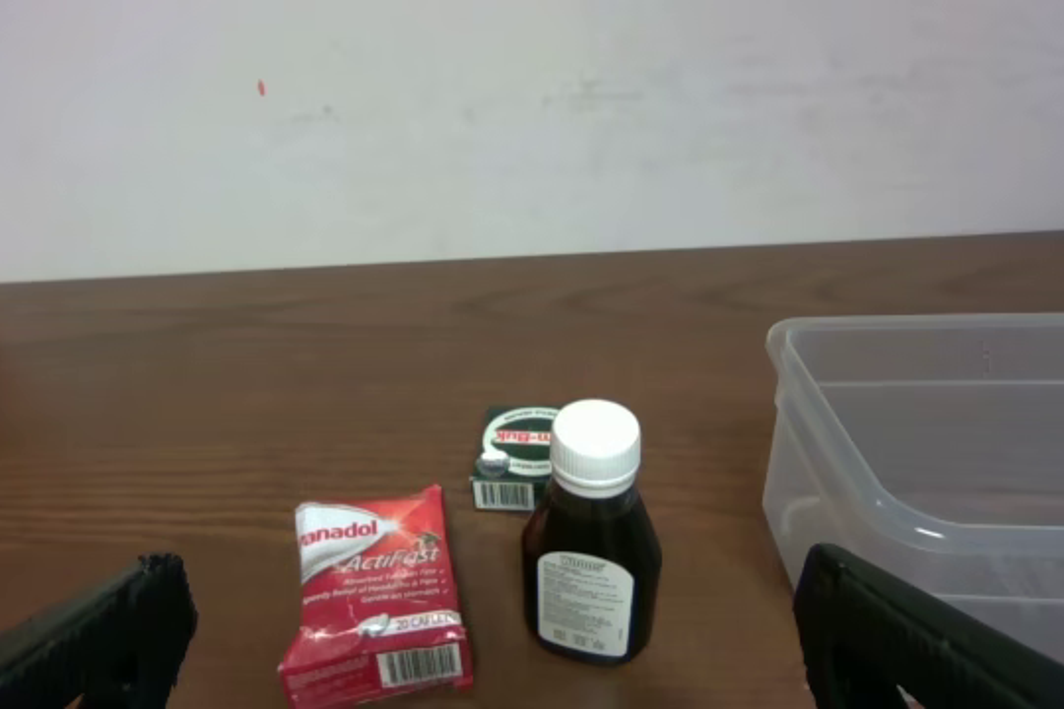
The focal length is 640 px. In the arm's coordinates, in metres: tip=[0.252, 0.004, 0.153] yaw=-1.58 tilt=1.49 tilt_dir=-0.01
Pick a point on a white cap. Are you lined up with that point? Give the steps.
White cap: at (594, 426)
Where the gripper would land, going straight down: below the picture
Gap right in the picture ~ 0.037 m
Gap up in the picture ~ 0.107 m
Picture right, in the arm's axes = (cos(yaw), sin(yaw)) = (cos(-1.58), sin(-1.58)) = (-0.009, -1.000)
Picture up, in the arm's axes = (-sin(yaw), cos(yaw)) = (1.000, -0.009)
Move = gap right * picture right + gap up * picture up = 0.037 * (-0.009, -1.000) + 0.107 * (1.000, -0.009) = (0.107, -0.038) m
Target = tip + move = (0.252, 0.004) + (0.107, -0.038) = (0.359, -0.034) m
Length of the move = sqrt(0.107**2 + (-0.038)**2) = 0.114 m
Lined up (within 0.02 m)? 0.114 >= 0.02, so no
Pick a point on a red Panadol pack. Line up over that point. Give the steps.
Red Panadol pack: at (379, 646)
Where the gripper would land, going straight down: below the picture
Gap right in the picture ~ -0.042 m
Gap up in the picture ~ 0.083 m
Picture right, in the arm's axes = (cos(yaw), sin(yaw)) = (cos(-1.58), sin(-1.58)) = (-0.009, -1.000)
Picture up, in the arm's axes = (-sin(yaw), cos(yaw)) = (1.000, -0.009)
Move = gap right * picture right + gap up * picture up = -0.042 * (-0.009, -1.000) + 0.083 * (1.000, -0.009) = (0.083, 0.041) m
Target = tip + move = (0.252, 0.004) + (0.083, 0.041) = (0.335, 0.045) m
Length of the move = sqrt(0.083**2 + 0.041**2) = 0.093 m
Already lined up (within 0.02 m)? 0.093 >= 0.02, so no
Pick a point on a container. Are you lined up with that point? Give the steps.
Container: at (934, 471)
Where the gripper would land, going straight down: below the picture
Gap right in the picture ~ 0.227 m
Gap up in the picture ~ 0.182 m
Picture right, in the arm's axes = (cos(yaw), sin(yaw)) = (cos(-1.58), sin(-1.58)) = (-0.009, -1.000)
Picture up, in the arm's axes = (-sin(yaw), cos(yaw)) = (1.000, -0.009)
Move = gap right * picture right + gap up * picture up = 0.227 * (-0.009, -1.000) + 0.182 * (1.000, -0.009) = (0.180, -0.229) m
Target = tip + move = (0.252, 0.004) + (0.180, -0.229) = (0.432, -0.225) m
Length of the move = sqrt(0.180**2 + (-0.229)**2) = 0.291 m
Lined up (within 0.02 m)? 0.291 >= 0.02, so no
